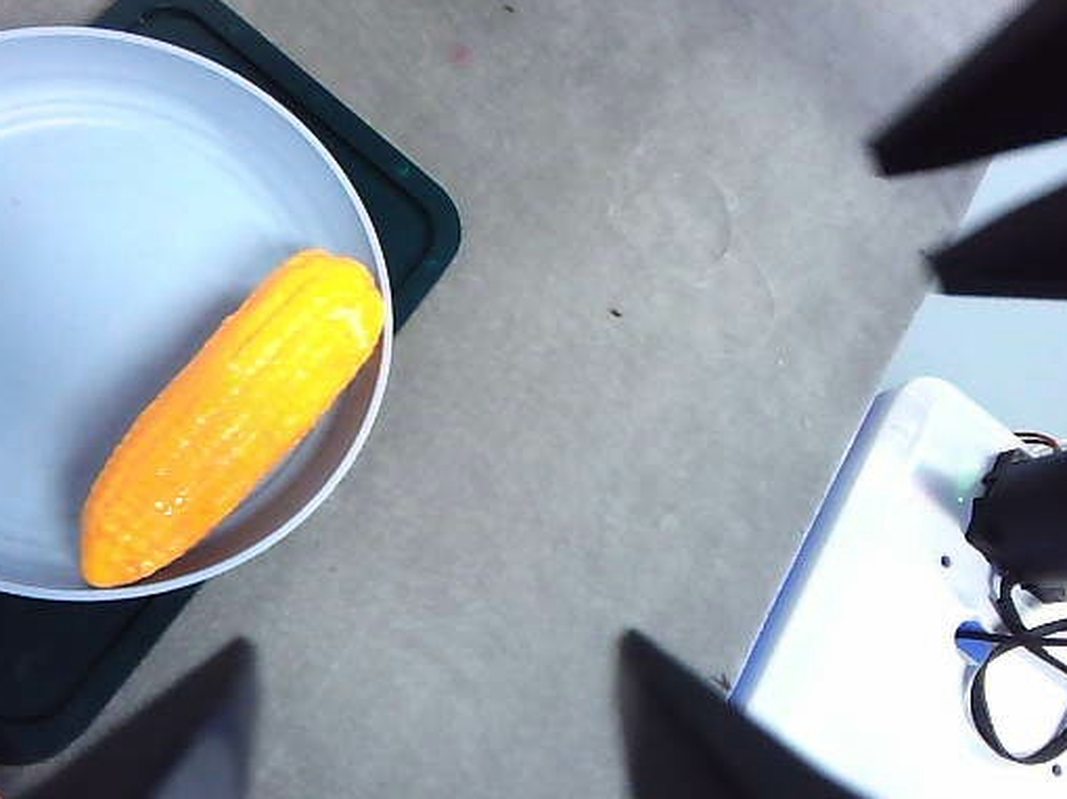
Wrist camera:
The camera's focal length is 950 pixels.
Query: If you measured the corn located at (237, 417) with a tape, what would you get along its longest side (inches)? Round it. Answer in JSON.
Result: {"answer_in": 5}
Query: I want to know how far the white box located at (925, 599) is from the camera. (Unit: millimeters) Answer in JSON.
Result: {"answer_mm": 434}
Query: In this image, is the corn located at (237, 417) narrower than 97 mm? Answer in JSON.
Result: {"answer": true}
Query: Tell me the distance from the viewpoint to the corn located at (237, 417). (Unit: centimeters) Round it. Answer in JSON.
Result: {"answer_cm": 30}
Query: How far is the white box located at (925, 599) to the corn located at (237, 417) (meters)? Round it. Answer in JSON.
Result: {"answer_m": 0.32}
